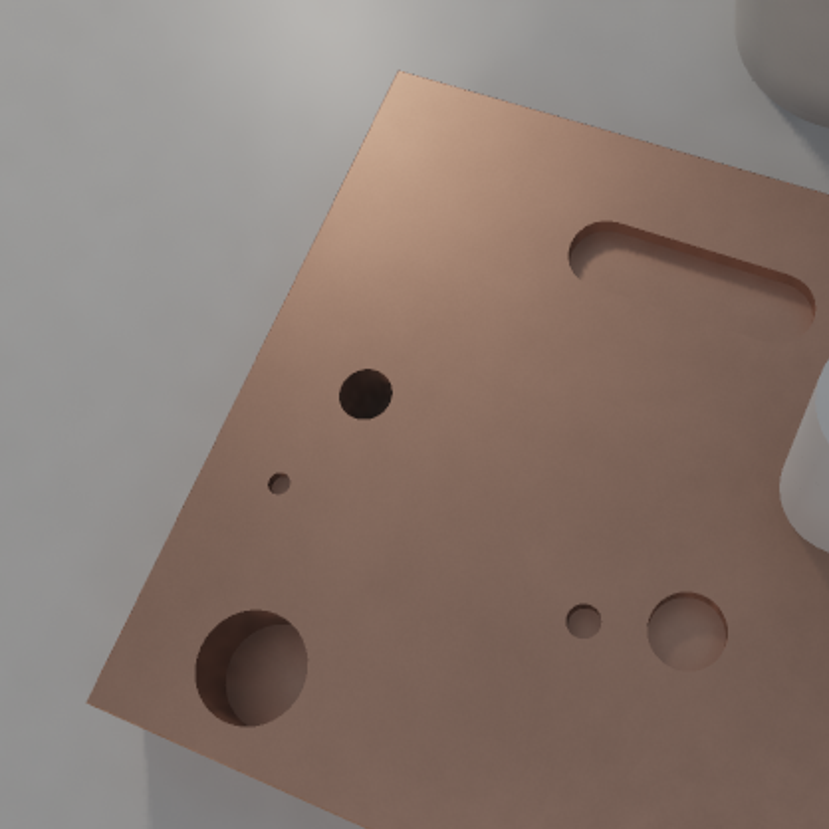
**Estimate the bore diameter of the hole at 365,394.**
0.5 in

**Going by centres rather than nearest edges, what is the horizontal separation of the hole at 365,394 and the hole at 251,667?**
2.8 in

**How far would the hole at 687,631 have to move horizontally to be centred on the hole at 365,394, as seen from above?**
3.8 in

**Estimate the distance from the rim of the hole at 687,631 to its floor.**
0.3 in

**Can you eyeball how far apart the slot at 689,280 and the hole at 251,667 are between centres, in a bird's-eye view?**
5.6 in

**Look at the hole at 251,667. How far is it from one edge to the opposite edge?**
1.1 in

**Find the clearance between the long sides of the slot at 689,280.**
0.7 in

